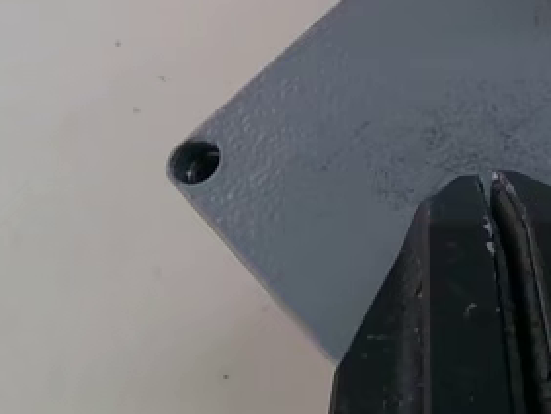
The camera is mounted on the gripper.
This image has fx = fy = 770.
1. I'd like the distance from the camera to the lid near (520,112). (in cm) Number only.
10.5
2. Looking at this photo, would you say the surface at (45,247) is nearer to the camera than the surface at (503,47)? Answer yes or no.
no
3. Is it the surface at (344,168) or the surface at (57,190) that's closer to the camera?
surface at (344,168)
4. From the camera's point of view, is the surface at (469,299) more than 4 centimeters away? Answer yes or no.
yes
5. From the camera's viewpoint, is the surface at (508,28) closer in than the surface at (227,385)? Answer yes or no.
yes
